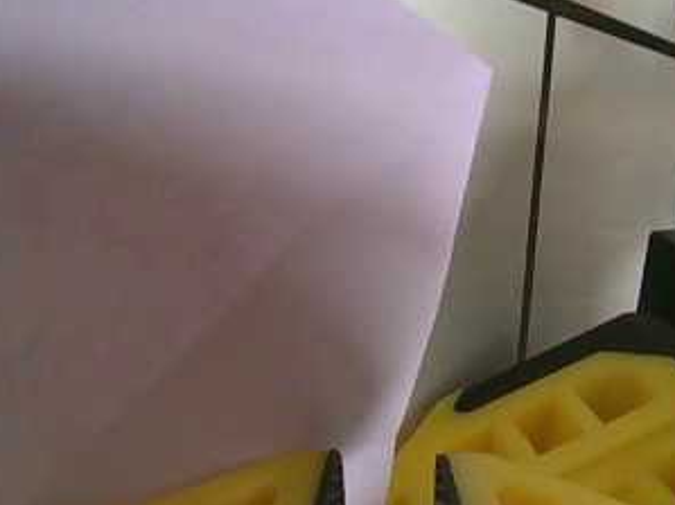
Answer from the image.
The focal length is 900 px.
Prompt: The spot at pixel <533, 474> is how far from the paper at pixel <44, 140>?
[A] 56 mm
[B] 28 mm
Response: [A] 56 mm

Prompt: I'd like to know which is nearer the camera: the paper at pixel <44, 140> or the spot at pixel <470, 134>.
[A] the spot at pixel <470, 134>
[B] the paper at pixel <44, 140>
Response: [B] the paper at pixel <44, 140>

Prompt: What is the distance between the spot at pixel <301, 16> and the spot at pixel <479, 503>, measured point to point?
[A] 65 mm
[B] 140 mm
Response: [A] 65 mm

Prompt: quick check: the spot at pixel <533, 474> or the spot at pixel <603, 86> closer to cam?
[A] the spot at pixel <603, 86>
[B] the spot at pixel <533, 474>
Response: [B] the spot at pixel <533, 474>

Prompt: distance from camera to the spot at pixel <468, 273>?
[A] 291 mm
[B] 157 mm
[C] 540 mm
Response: [B] 157 mm

